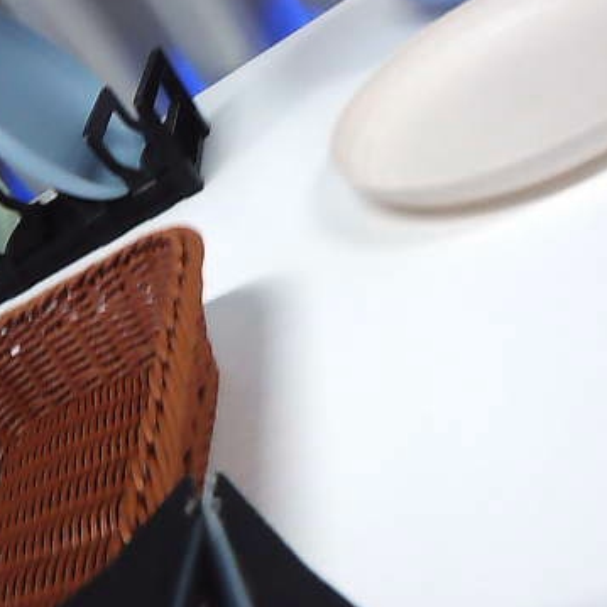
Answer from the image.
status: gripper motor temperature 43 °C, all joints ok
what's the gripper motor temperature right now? the gripper motor is at 43 °C.
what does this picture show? it shows a tilted close-up of a white tabletop with a woven basket, a pale plate and a black rack holding a blue dish, seen from just above a gripper.
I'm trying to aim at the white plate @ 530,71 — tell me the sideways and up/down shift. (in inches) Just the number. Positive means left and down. -7.0, -2.5
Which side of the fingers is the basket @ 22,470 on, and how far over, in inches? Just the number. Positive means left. 3.7
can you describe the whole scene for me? a brown woven basket sits on a white table, with a pale plate over on the right. behind the basket there's a black rack holding a blue dish. dark gripper fingers poke in at the bottom edge.
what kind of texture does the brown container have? it has a woven, wicker-like texture.
